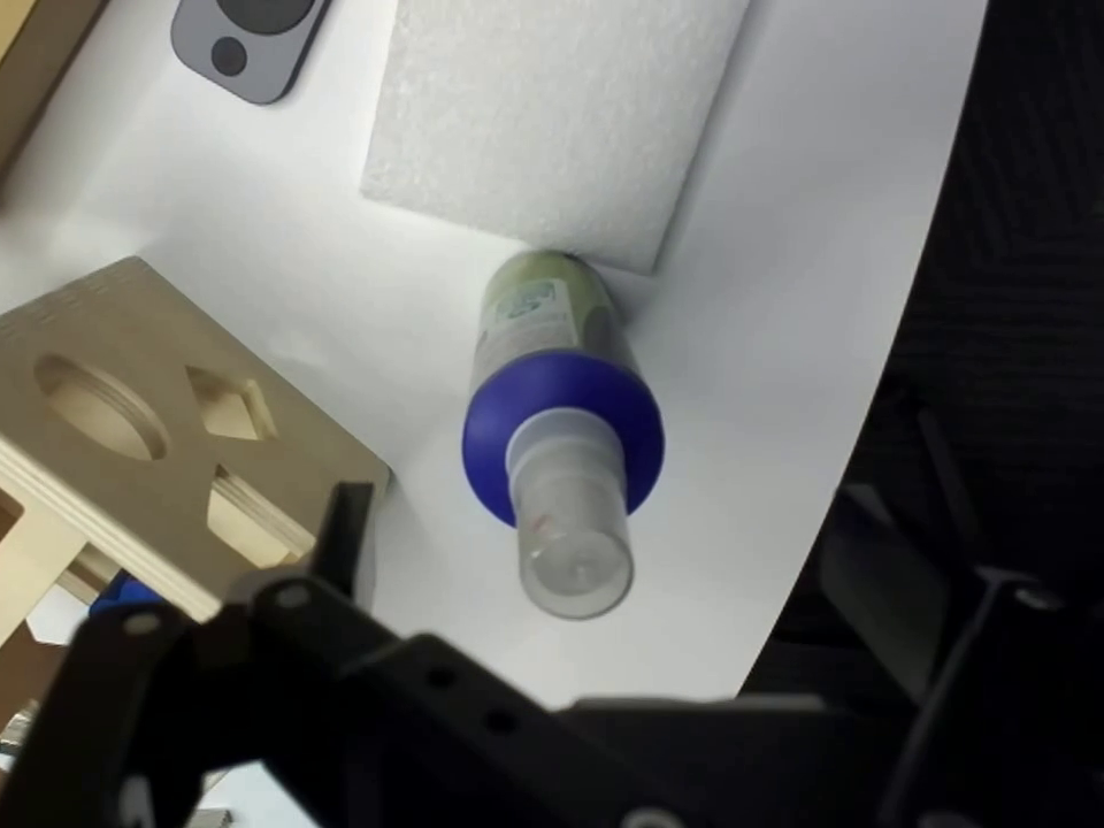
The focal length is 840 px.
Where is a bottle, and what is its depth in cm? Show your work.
Position in the image: (561, 429)
Edge pixels: (464, 421), (662, 450)
Apparent span = √((662 - 464)² + (450 - 421)²) = 200 px
Real span ≈ 4.9 cm
Depth = focal length × real span / apparent span = 840 × 4.9 / 200 = 20.6 cm
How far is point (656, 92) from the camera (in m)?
0.297
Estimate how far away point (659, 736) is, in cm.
9.2
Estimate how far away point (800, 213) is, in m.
0.316
